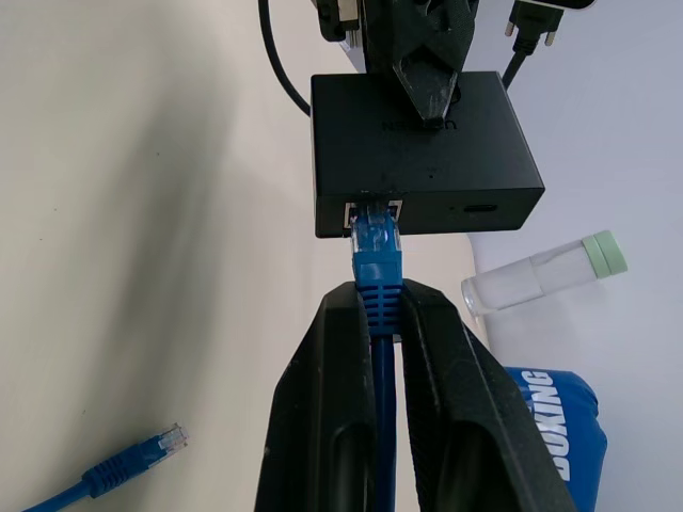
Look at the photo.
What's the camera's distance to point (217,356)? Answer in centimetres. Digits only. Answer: 22.5
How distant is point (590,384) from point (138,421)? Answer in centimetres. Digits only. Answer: 64.5
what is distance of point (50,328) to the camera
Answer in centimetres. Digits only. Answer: 16.1
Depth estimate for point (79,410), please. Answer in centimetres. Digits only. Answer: 15.8
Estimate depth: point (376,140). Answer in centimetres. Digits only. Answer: 11.2
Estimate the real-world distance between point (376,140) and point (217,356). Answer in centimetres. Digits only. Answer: 16.0
